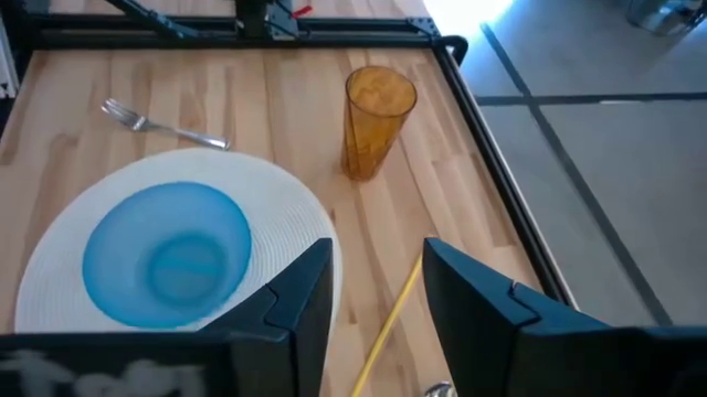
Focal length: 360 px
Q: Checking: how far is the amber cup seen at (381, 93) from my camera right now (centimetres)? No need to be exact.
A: 47 centimetres
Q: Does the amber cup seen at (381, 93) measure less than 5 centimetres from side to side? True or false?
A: false
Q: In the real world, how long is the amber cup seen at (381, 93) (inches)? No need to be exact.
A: 6 inches
